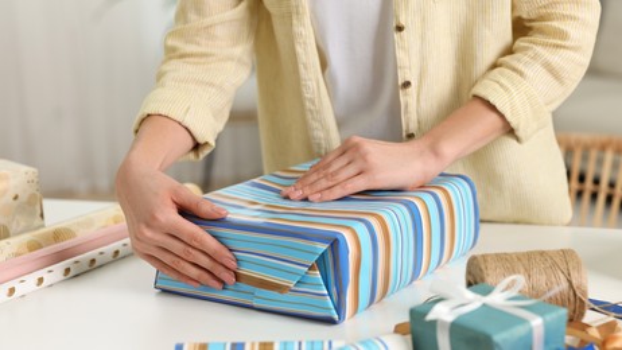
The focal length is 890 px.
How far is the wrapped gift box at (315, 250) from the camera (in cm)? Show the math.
Opposite edges: (186, 218), (476, 242)
Real span ≈ 30.6 cm
Span in the image = sqrt((476 - 186)^2 + (242 - 218)^2) = 291 px
Depth = focal length * real span / span in the image = 890 * 30.6 / 291 = 93.6 cm
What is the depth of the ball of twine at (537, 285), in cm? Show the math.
Opposite edges: (465, 282), (587, 282)
Real span ≈ 11.4 cm
Span in the image = 587 - 465 = 122 px
Depth = focal length * real span / span in the image = 890 * 11.4 / 122 = 83.2 cm
